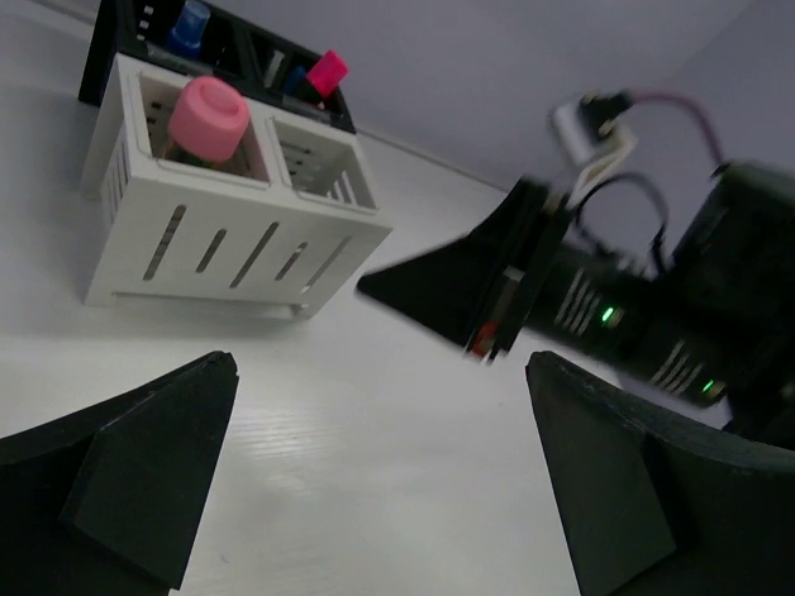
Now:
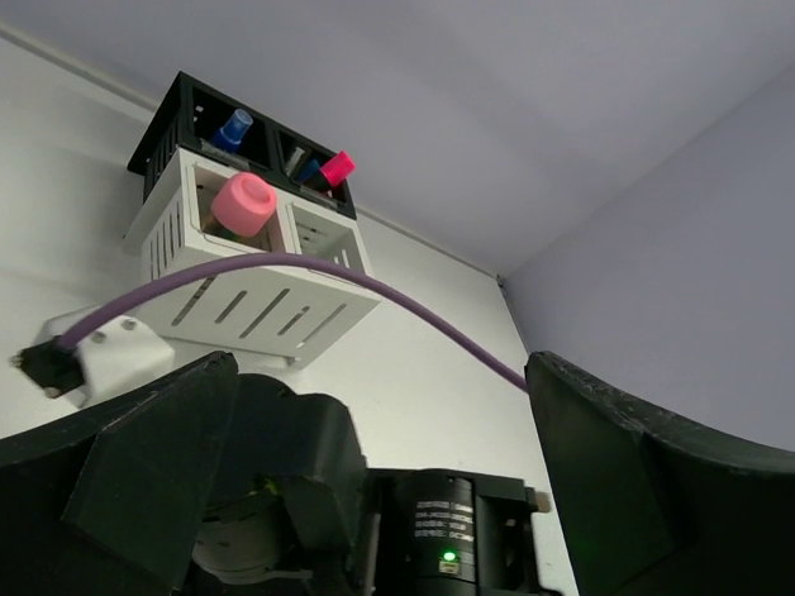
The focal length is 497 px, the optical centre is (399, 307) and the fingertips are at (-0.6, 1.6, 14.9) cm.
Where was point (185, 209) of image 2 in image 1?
[129, 130]
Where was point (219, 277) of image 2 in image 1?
[187, 215]
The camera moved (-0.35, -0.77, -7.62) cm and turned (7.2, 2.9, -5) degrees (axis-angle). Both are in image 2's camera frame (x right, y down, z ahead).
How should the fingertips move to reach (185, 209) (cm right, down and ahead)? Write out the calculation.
Same point in image 1: (129, 130)
Lens distortion: small
Without the rotation = (129, 130) rotated by (-7.2, -2.9, 5) degrees = (121, 170)
Shift in x = 121 - 185 = -64 px
Pixels from centre = 121 - 399 = -278 px
Depth = (focal length * move right - pixels from centre * move ahead) / shift = (497 * (-0.35) - (-278) * (-7.62)) / (-64) = (-173.95 - 2118.36) / (-64) = -2292.31 / (-64) = 35.8 cm
Right of the camera ≈ -15.6 cm
Down from the camera ≈ -7.1 cm
Offset = (right, down, depth) - fingertips = (-15.6, -7.1, 35.8) - (-0.6, 1.6, 14.9) = (-15.0, -8.7, 20.9) cm
Would the fingertips close on that exact spot? no
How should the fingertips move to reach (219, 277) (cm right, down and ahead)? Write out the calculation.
Same point in image 1: (187, 215)
Lens distortion: small
Without the rotation = (187, 215) rotated by (-7.2, -2.9, 5) degrees = (167, 258)
Shift in x = 167 - 219 = -52 px
Pixels from centre = 167 - 399 = -232 px
Depth = (focal length * move right - pixels from centre * move ahead) / shift = (497 * (-0.35) - (-232) * (-7.62)) / (-52) = (-173.95 - 1767.84) / (-52) = -1941.79 / (-52) = 37.3 cm
Right of the camera = (x - centre x) * depth / focal length = (219 - 399) * 37.3 / 497 = -13.5 cm
Down from the camera = (y - centre y) * depth / focal length = (277 - 307) * 37.3 / 497 = -2.3 cm
Offset = (right, down, depth) - fingertips = (-13.5, -2.3, 37.3) - (-0.6, 1.6, 14.9) = (-12.9, -3.9, 22.4) cm
Would the fingertips close on that exact spot? no
